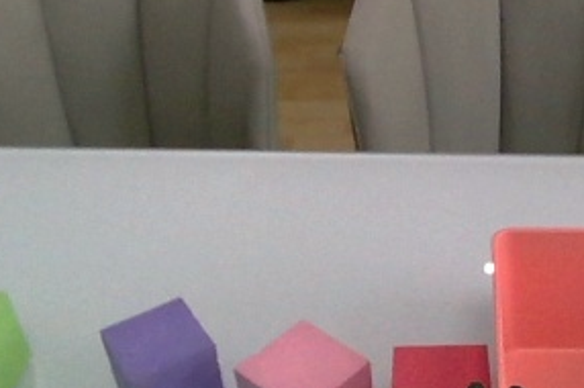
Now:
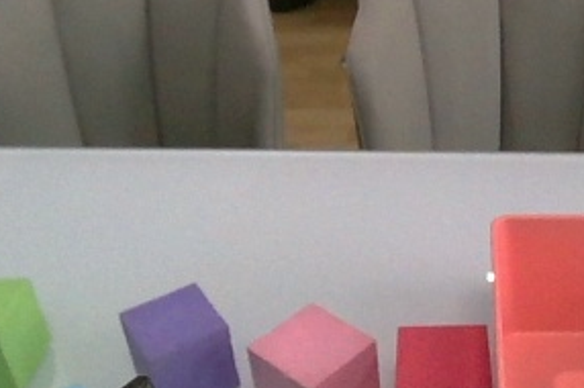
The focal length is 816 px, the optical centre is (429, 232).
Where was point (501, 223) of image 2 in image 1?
[502, 236]
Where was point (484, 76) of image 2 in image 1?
[484, 73]
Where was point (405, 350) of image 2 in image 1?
[401, 371]
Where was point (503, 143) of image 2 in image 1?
[502, 142]
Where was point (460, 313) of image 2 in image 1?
[459, 327]
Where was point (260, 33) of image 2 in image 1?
[253, 28]
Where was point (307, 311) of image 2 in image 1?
[297, 329]
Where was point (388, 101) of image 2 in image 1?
[385, 98]
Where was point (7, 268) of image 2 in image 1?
out of view
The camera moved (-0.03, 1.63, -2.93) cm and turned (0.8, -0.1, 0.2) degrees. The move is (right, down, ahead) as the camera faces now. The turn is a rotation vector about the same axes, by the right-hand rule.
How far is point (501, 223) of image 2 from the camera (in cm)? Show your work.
Match in image 1: (502, 236)
Lens distortion: small
Corrected for the turn = (502, 236) rotated by (-0.8, 0.1, -0.2) degrees = (503, 247)
Shift in y = 247 - 223 = 24 px
Pixels from centre = 247 - 232 = 15 px
Depth = (focal length * move down - pixels from centre * move ahead) / shift = (816 * 1.63 - 15 * (-2.93)) / 24 = (1330.08 - (-43.95)) / 24 = 1374.03 / 24 = 57.3 cm
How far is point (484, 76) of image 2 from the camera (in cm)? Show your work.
Match in image 1: (484, 73)
Lens distortion: small
Corrected for the turn = (484, 73) rotated by (-0.8, 0.1, -0.2) degrees = (485, 85)
Shift in y = 85 - 76 = 9 px, too small to triangulate
Depth by eye: about 114.2 cm
